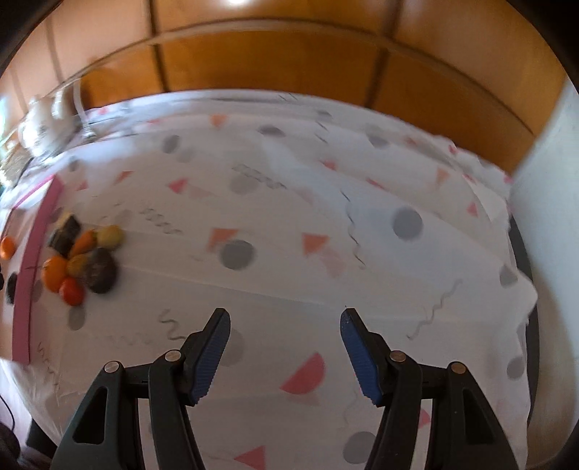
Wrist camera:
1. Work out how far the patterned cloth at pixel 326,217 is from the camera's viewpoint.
Approximately 8.6 in.
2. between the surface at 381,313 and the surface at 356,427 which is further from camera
The surface at 381,313 is further away.
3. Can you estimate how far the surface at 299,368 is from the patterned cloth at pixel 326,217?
Looks like 5.6 in.
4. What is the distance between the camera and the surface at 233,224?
Its depth is about 8.2 in.
